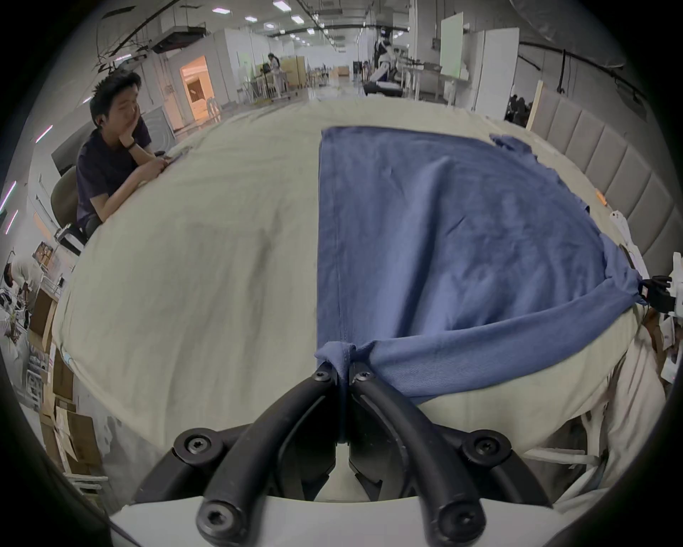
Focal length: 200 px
<question>Depth comparison between the point at <174, 347> and the point at <213, 184>: which is farther? Answer in a sentence.</question>
<answer>The point at <213, 184> is deeper.</answer>
<question>What's the depth to the point at <245, 400>? Measure in cm. No need to be exact. Answer in a sentence.</question>
<answer>That's 12 centimetres.</answer>
<question>Find the distance between the point at <258, 367> and the point at <293, 341>. Measure in cm. No need to be exact. Tell me briefly.</question>
<answer>Roughly 3 centimetres.</answer>
<question>Depth comparison between the point at <293, 341> and the point at <377, 154>: which is farther? Answer in a sentence.</question>
<answer>The more distant is the point at <377, 154>.</answer>
<question>Between the point at <174, 347> and the point at <386, 264>, how far is it? Measure in cm. No need to be exact. Tell me briefly.</question>
<answer>About 21 centimetres apart.</answer>
<question>Camera-to-point at <258, 367> range? Measure in cm. No need to be exact. Answer in a sentence.</question>
<answer>The depth is 13 centimetres.</answer>
